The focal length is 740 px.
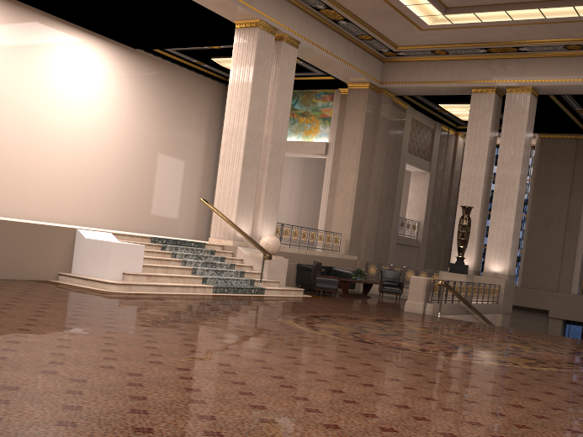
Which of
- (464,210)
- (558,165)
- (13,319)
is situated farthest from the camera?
(558,165)

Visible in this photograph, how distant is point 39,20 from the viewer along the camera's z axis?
768 inches

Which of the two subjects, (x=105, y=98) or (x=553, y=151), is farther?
(x=553, y=151)

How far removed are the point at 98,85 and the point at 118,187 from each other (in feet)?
9.79

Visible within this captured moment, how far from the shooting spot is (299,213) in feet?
99.9

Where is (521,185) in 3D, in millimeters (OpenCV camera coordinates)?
(6440, -927, 20721)

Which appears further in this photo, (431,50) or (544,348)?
(431,50)

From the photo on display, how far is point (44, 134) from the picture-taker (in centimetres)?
1983

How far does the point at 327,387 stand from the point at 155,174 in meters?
18.3

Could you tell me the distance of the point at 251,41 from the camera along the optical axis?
1795 cm

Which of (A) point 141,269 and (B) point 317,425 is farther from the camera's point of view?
(A) point 141,269

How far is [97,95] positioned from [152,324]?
45.9 feet

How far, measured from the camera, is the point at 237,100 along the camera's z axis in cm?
1800

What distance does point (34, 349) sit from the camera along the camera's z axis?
20.0 feet

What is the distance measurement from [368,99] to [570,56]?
5875 mm

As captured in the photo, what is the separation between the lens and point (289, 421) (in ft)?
15.0

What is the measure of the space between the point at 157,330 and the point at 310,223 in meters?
23.2

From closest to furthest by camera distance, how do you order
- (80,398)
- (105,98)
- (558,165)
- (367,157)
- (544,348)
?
1. (80,398)
2. (544,348)
3. (105,98)
4. (367,157)
5. (558,165)

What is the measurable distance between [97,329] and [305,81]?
1719cm

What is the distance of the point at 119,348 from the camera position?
261 inches

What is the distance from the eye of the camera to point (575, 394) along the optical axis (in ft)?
23.3

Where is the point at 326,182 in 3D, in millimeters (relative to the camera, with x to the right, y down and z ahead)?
(1145, -1143, 24008)

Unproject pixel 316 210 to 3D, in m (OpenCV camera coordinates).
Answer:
(1.08, -0.33, 31.59)
